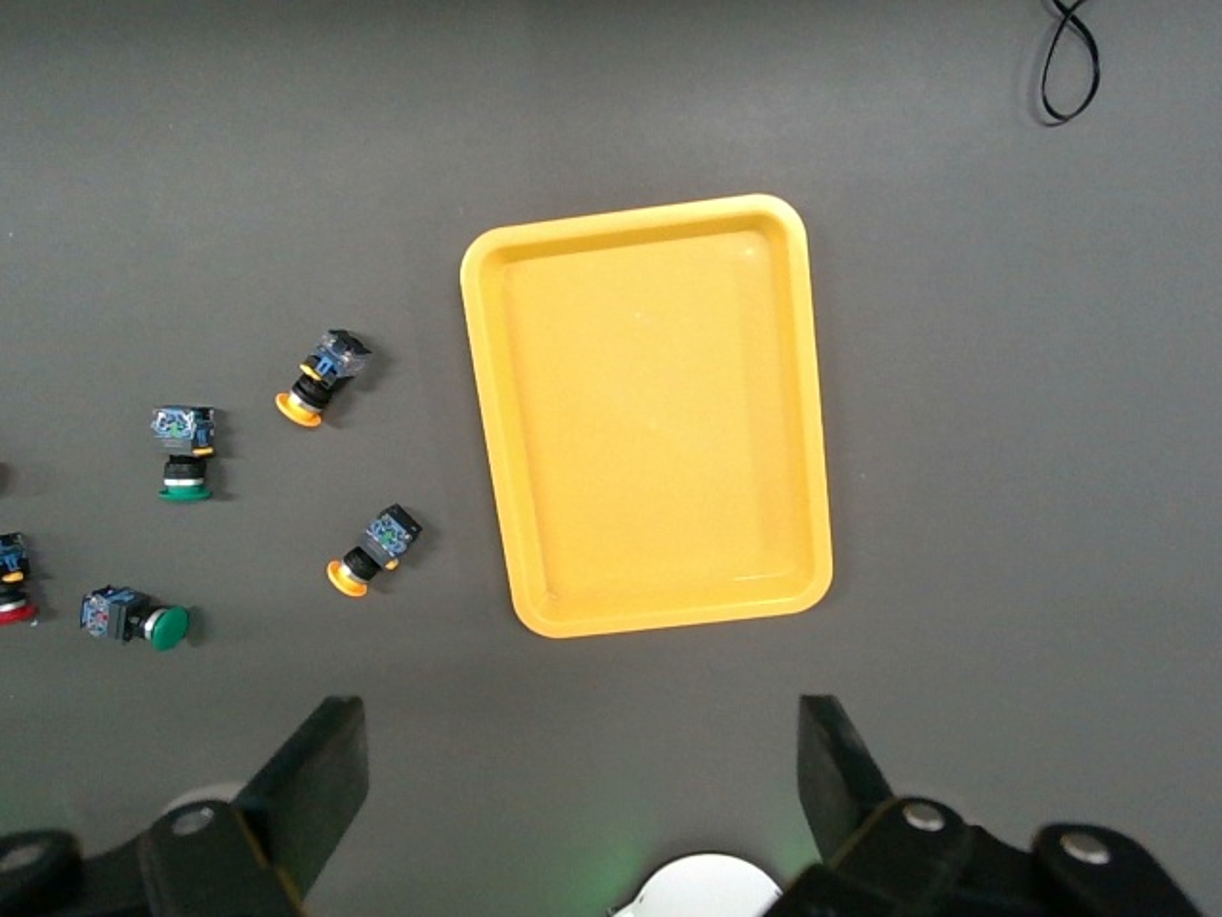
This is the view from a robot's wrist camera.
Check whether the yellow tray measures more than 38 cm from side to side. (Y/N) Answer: N
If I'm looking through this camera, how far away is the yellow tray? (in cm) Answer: It's roughly 59.8 cm from the lens.
